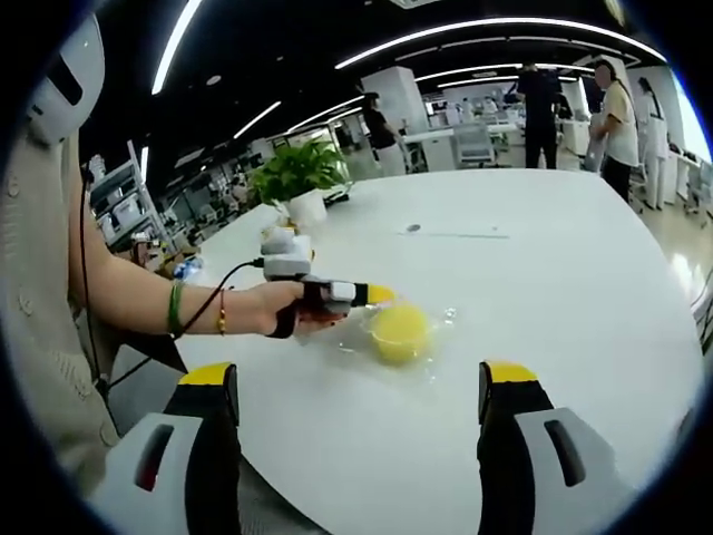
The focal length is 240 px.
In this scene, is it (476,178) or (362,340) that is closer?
(362,340)

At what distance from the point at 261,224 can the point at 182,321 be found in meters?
1.117

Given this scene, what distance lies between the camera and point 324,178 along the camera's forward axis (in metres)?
0.809

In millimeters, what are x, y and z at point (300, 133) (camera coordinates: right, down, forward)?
(-1501, -3354, 5268)

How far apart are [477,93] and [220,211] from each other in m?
7.446

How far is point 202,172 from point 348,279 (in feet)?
21.336

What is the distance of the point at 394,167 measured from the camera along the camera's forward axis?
2948mm

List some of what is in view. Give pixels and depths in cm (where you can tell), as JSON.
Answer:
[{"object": "green bracelet", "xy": [175, 309]}, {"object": "potted green plant", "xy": [299, 178], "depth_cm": 76.9}]

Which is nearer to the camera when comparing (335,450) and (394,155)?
(335,450)

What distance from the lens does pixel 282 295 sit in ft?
0.935

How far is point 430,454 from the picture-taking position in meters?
0.173

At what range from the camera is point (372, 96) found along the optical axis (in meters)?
2.489

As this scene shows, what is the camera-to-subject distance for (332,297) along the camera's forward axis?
0.302 metres

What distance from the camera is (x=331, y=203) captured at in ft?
3.432

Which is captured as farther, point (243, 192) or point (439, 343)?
point (243, 192)

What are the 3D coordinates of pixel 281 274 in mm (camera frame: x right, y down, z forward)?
(-101, 15, 297)

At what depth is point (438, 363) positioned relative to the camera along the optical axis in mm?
267

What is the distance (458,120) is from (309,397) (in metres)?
5.982
